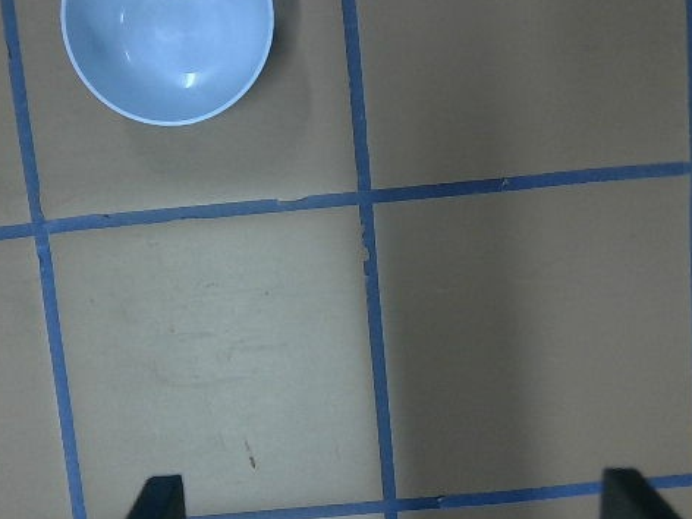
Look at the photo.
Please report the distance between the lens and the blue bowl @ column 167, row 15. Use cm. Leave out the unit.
46.6
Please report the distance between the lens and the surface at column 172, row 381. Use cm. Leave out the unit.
51.8
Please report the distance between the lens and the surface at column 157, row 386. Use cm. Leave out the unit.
51.8
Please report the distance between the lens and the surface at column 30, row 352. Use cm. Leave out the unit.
51.4
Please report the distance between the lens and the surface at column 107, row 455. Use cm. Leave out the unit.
52.6
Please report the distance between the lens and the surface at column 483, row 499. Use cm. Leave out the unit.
53.1
